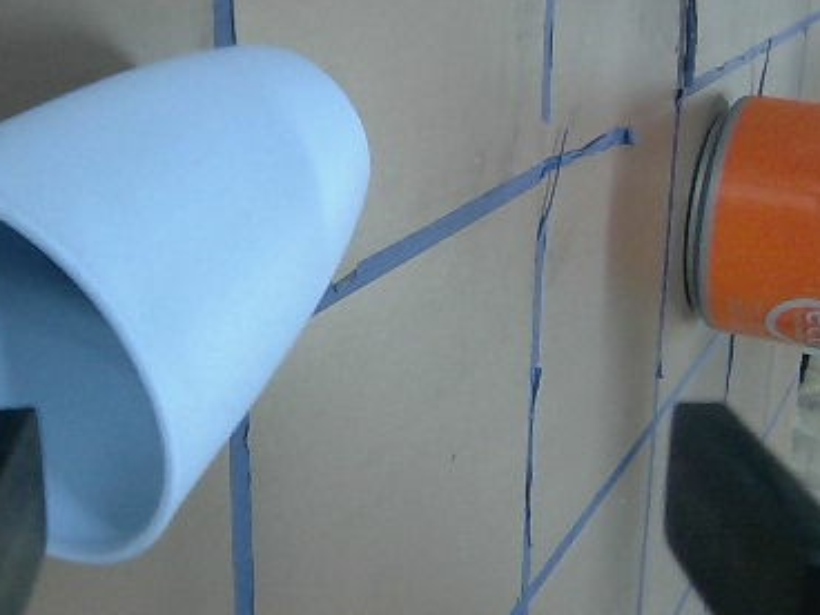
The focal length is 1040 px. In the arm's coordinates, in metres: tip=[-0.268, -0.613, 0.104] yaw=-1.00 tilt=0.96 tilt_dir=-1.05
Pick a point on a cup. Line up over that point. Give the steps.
Cup: at (110, 264)
Where the gripper would land: (203, 370)
Error right in the image ≈ -0.013 m
Error up in the image ≈ 0.022 m
Image right, in the arm's axes = (cos(yaw), sin(yaw)) = (cos(-1.00), sin(-1.00)) = (0.540, -0.841)
Image up, in the arm's axes = (-sin(yaw), cos(yaw)) = (0.841, 0.540)
Move = error right × image right + error up × image up = -0.013 × (0.540, -0.841) + 0.022 × (0.841, 0.540) = (0.011, 0.023) m
New position = tip + move = (-0.268, -0.613) + (0.011, 0.023) = (-0.257, -0.590) m
Distance to move = √(0.011² + 0.023²) = 0.025 m
Lined up before the move (within 0.02 m)? 0.025 ≥ 0.02, so no
